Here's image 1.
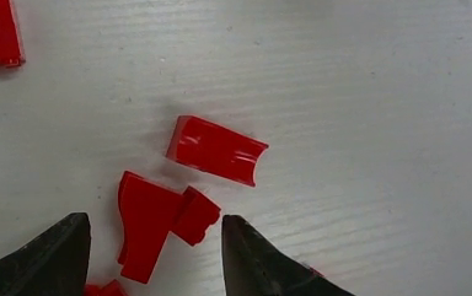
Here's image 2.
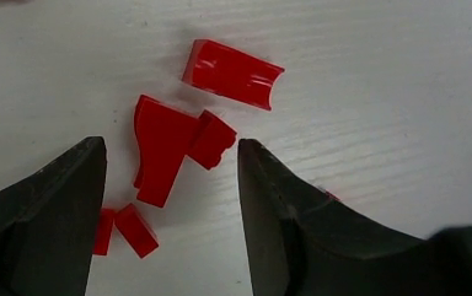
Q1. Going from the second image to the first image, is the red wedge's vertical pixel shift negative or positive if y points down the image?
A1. Positive

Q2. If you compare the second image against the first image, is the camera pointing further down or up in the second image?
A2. Down

